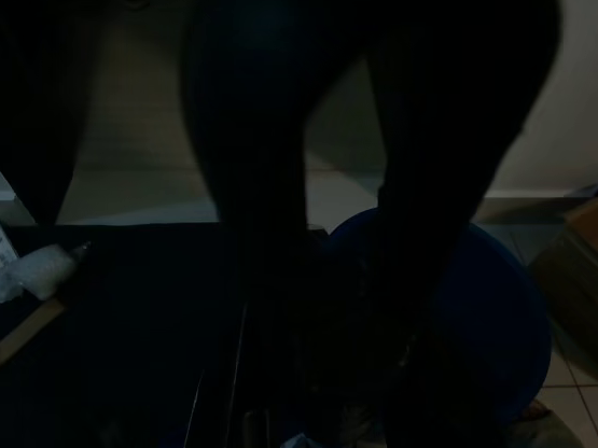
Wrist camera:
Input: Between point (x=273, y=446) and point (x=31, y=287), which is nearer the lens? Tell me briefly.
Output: Point (x=273, y=446), I think.
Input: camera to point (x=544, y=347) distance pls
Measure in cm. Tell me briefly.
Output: Estimated at 50.1 centimetres.
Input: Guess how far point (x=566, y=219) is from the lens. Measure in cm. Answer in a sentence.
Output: I'd say 76.7 centimetres.
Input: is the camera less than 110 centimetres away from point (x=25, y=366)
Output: Yes.
